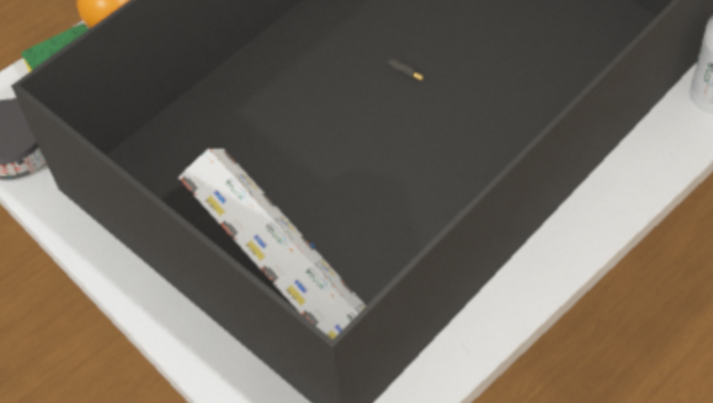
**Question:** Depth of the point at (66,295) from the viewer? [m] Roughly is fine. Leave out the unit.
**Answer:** 2.3

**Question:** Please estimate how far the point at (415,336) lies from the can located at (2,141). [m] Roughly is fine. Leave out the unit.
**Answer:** 0.5

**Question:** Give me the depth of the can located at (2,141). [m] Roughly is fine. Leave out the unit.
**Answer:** 1.2

